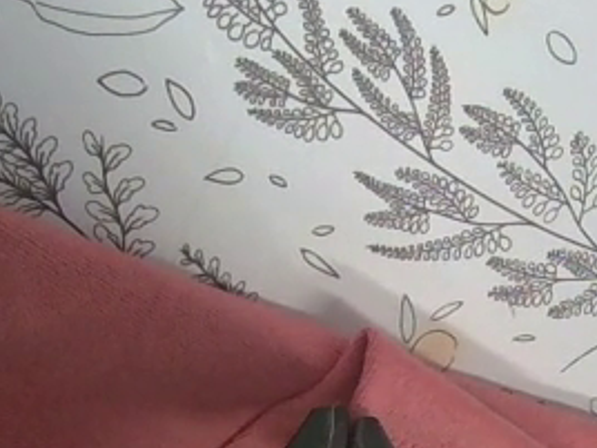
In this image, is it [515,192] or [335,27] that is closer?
[335,27]

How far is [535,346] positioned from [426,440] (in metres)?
0.041

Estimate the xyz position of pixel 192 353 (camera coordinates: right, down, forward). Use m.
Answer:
(-0.017, 0.021, 0.140)

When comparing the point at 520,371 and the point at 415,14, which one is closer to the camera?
the point at 415,14

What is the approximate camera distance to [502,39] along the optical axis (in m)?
0.149

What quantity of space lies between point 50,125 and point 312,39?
0.041 metres

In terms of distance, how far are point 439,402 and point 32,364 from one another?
6.9 centimetres

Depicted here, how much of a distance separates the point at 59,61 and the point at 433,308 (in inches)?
3.15

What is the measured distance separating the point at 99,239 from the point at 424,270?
59mm

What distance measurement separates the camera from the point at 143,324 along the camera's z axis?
5.30 inches

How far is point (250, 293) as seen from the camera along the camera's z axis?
0.151 metres

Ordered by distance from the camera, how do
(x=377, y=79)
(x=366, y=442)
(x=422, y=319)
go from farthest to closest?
(x=422, y=319), (x=377, y=79), (x=366, y=442)

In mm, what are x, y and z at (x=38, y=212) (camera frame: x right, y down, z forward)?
(-39, -1, 135)

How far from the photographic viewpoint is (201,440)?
5.82 inches

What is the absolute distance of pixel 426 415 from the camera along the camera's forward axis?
0.150 m

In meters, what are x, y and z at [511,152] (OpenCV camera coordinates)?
(0.038, -0.013, 0.158)

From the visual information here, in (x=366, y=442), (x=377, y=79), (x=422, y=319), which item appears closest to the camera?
(x=366, y=442)

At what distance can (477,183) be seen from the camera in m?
0.158

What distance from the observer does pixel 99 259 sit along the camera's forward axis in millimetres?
130

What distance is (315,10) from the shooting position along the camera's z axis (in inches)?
5.39

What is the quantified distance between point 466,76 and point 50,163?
0.069m

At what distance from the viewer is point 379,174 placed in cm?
15.1
